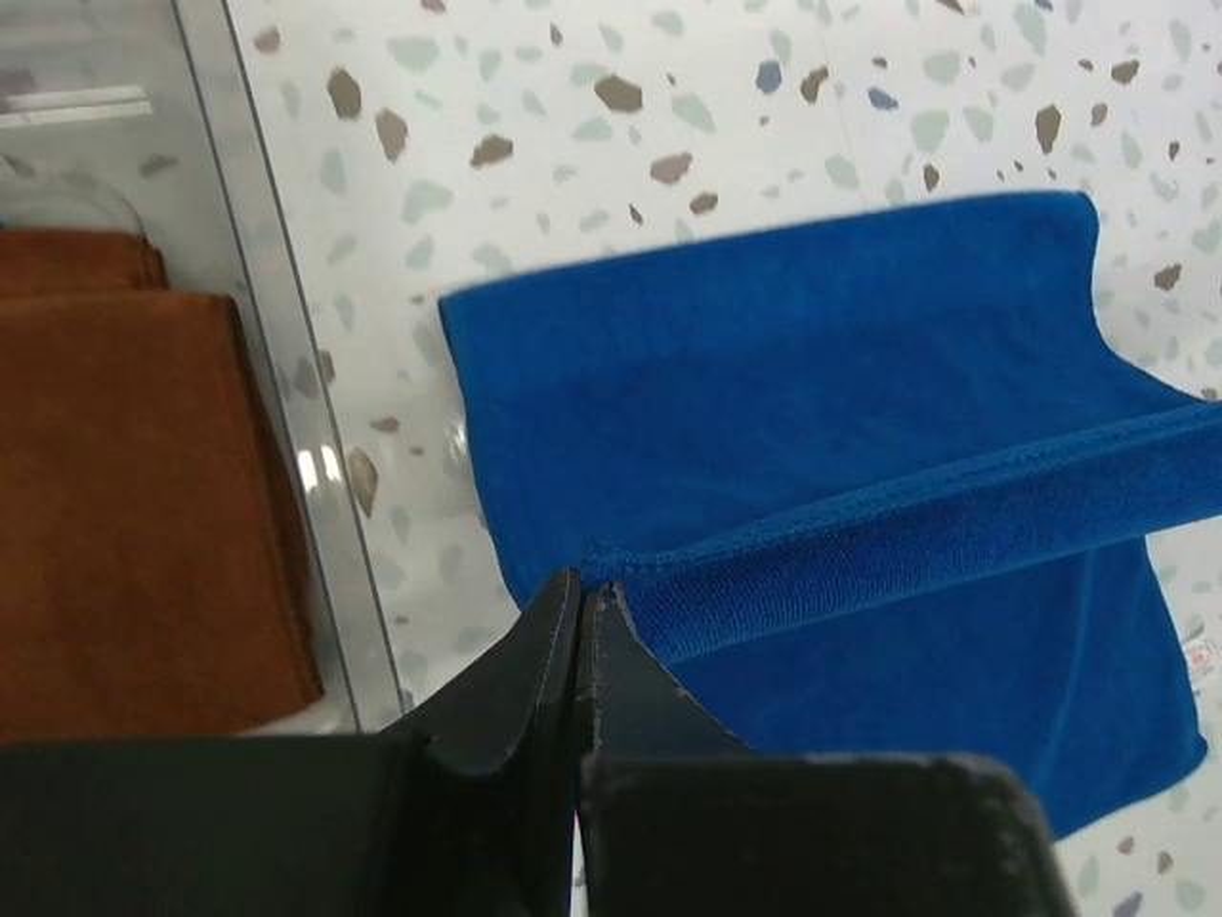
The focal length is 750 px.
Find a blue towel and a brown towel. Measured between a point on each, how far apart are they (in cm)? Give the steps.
Blue towel: at (783, 430), depth: about 31.6 cm
Brown towel: at (41, 258), depth: about 24.1 cm
Offset across the image: about 26.5 cm
Depth offset = 31.6 - 24.1 = 7.5 cm
Total distance = sqrt(offset across the image^2 + depth offset^2) = sqrt(26.5^2 + 7.5^2) = 27.5 cm
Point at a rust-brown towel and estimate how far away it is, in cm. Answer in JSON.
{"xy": [149, 621], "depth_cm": 24.6}
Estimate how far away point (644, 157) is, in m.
0.32
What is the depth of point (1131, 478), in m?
0.21
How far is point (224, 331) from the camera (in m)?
0.25
